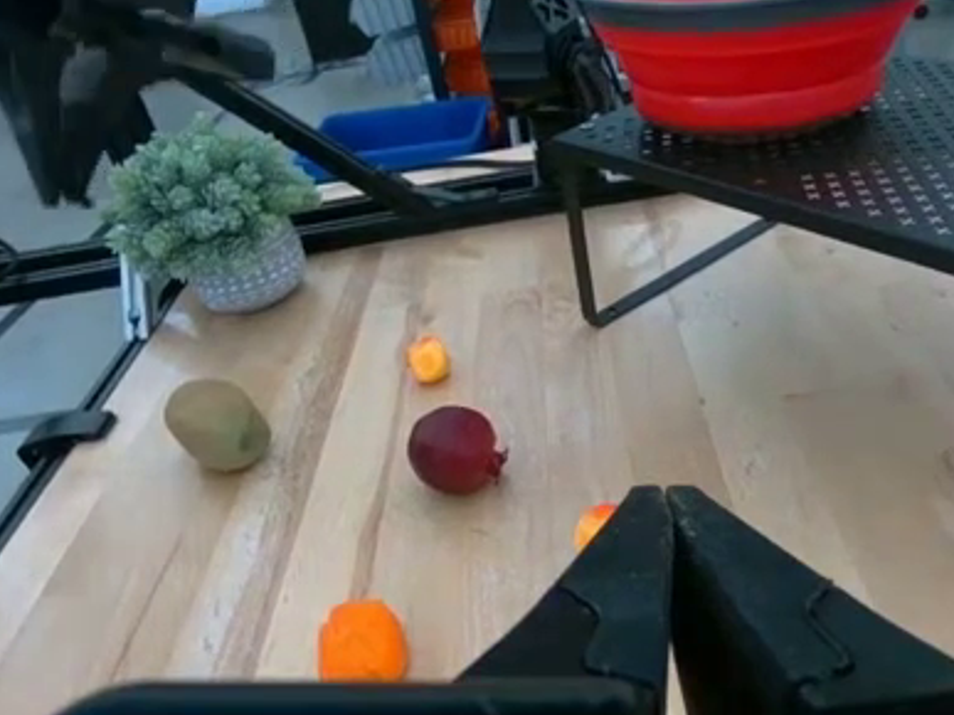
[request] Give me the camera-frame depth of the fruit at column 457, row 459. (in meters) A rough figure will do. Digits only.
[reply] 0.42
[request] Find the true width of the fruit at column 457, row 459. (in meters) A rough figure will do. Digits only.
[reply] 0.05
